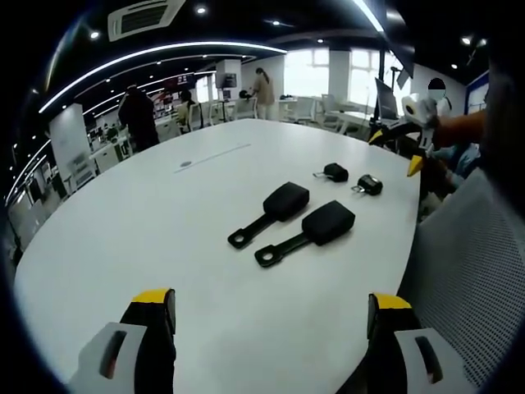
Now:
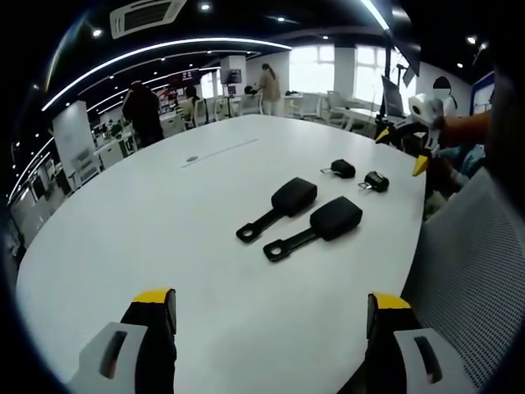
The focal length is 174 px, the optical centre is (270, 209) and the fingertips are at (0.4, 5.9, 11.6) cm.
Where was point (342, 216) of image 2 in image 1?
[334, 221]
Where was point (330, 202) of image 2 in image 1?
[323, 206]
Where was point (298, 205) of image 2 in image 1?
[290, 210]
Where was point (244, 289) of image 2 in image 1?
[237, 294]
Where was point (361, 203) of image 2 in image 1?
[354, 207]
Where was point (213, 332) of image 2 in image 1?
[208, 334]
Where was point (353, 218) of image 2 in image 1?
[345, 222]
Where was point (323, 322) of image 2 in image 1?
[316, 326]
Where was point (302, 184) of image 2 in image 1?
[294, 188]
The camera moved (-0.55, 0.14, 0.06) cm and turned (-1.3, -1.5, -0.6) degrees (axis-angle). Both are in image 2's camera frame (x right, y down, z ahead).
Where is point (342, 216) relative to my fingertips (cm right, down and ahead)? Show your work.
Match in image 1: (334, 221)
Lens distortion: small
Corrected for the turn = (334, 221) rotated by (1.3, 1.5, 0.6) degrees = (339, 218)
Shift in x = 339 - 342 = -3 px, too small to triangulate
Depth: about 23.5 cm
Right of the camera: about 10.2 cm
Down from the camera: about 1.1 cm
Offset = (right, down, depth) - fingertips = (10.2, 1.1, 23.5) - (0.4, 5.9, 11.6) = (9.8, -4.8, 11.9) cm
If I closed now, would that point be between the fingertips? no
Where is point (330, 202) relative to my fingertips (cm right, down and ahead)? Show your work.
Match in image 1: (323, 206)
Lens distortion: small
Corrected for the turn = (323, 206) rotated by (1.3, 1.5, 0.6) degrees = (328, 203)
Shift in x = 328 - 330 = -2 px, too small to triangulate
Depth: about 25.9 cm
Right of the camera: about 9.4 cm
Down from the camera: about -1.1 cm
Offset = (right, down, depth) - fingertips = (9.4, -1.1, 25.9) - (0.4, 5.9, 11.6) = (9.0, -7.0, 14.3) cm
If I closed now, would that point be between the fingertips? no
